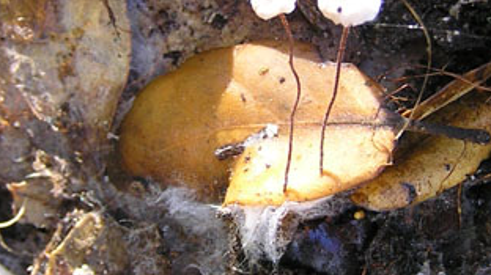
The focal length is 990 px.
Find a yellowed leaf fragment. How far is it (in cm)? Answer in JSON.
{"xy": [255, 126], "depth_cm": 14.8}
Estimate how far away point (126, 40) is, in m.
0.154
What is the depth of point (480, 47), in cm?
15.0
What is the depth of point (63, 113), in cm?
15.5
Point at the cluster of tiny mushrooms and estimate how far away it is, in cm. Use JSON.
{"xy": [335, 7], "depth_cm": 13.5}
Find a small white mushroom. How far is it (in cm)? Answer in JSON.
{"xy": [266, 10], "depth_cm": 14.2}
